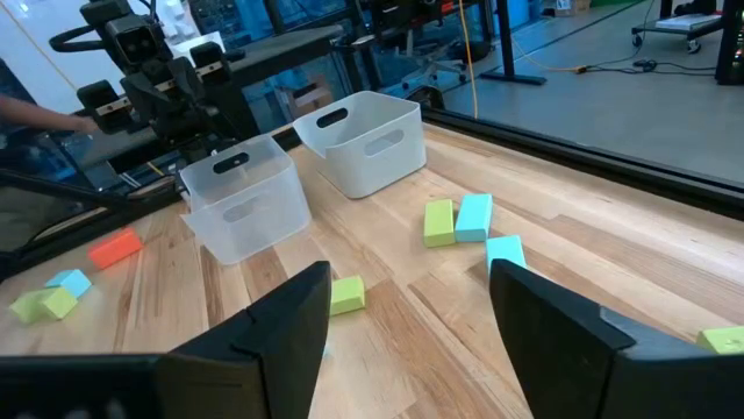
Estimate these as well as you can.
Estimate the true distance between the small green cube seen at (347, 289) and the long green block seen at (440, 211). 130 mm
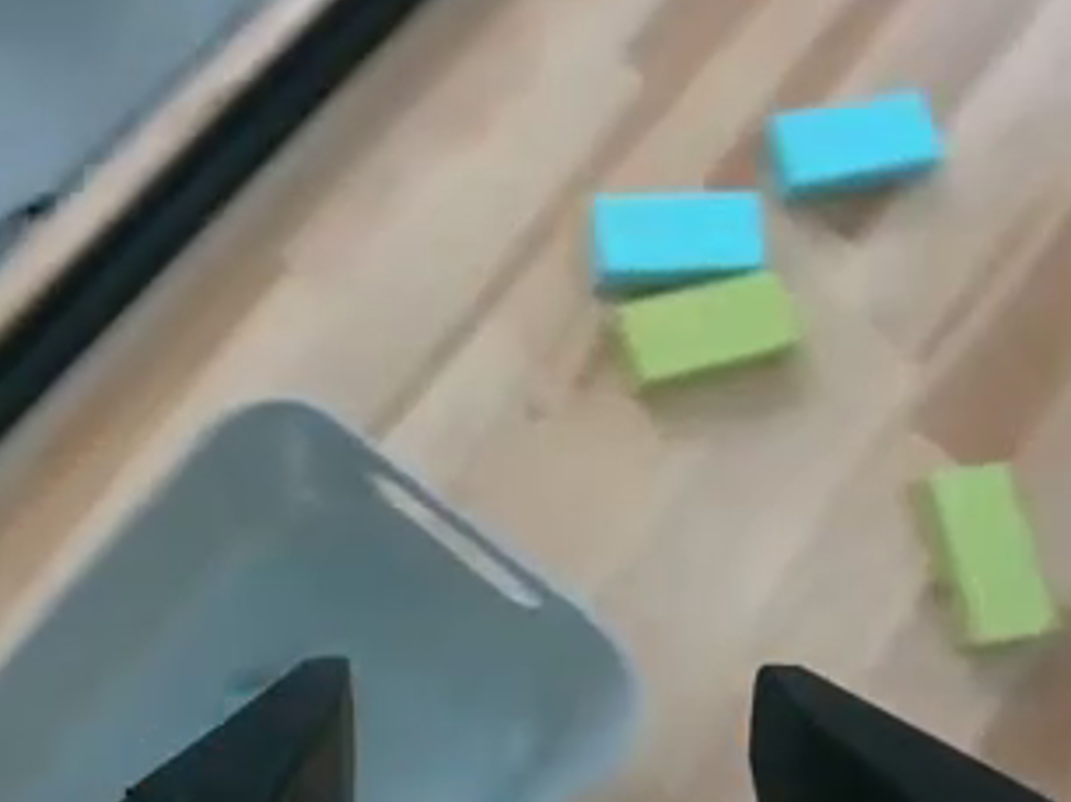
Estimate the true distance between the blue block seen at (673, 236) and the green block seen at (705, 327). 35 mm
